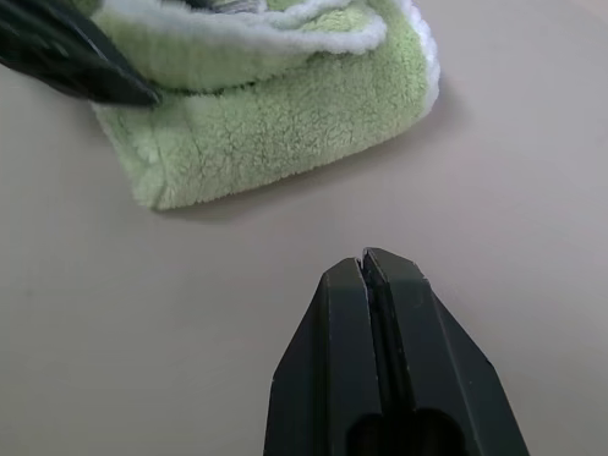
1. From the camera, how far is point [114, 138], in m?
0.157 meters or so.
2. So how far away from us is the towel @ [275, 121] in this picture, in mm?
Close to 160 millimeters.
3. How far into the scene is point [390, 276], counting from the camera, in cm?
It's 7.5 centimeters away.
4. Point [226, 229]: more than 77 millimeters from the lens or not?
Yes
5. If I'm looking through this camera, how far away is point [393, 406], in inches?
That's 2.4 inches.
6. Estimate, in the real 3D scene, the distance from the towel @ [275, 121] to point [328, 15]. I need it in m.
0.039 meters
